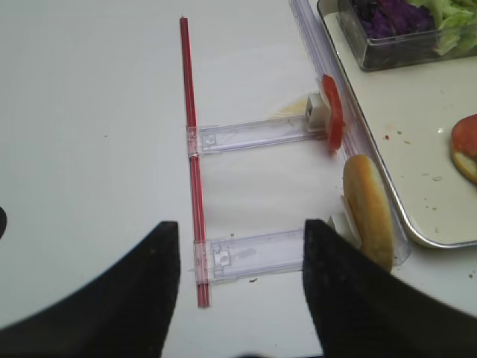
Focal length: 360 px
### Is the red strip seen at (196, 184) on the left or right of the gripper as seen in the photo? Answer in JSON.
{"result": "left"}

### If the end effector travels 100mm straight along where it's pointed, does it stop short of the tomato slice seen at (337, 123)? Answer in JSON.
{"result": true}

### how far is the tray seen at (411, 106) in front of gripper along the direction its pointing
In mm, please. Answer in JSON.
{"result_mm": 306}

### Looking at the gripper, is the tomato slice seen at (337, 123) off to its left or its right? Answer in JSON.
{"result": "right"}

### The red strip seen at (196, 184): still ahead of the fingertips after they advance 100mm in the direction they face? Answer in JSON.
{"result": true}

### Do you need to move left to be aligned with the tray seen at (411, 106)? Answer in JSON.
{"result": false}

